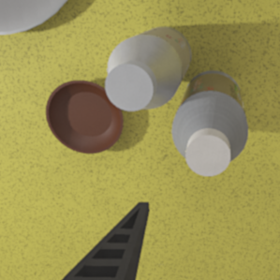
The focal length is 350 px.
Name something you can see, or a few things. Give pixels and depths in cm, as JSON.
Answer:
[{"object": "bowl", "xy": [83, 117], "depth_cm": 39.1}, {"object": "bottle", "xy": [211, 123], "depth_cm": 23.8}]

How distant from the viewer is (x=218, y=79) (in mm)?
307

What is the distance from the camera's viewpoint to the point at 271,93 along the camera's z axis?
33.8cm

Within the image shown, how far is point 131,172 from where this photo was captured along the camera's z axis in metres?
0.41

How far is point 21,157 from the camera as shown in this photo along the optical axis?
0.43 meters
